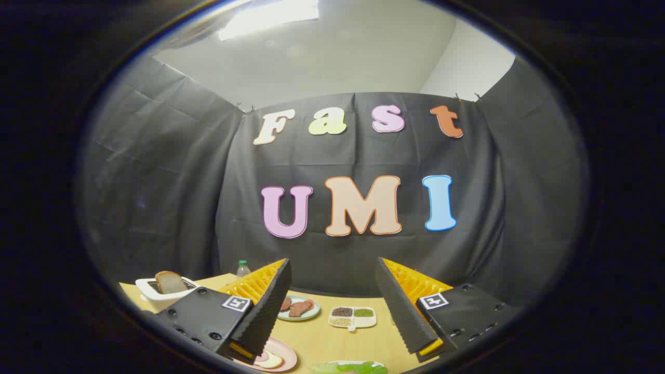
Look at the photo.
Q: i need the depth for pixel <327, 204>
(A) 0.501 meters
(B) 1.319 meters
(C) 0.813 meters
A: C
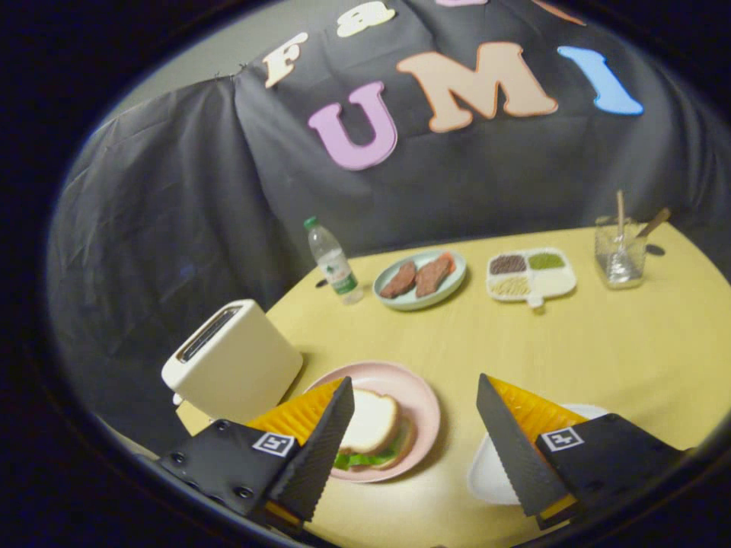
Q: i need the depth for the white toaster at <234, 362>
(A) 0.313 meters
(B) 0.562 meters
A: A
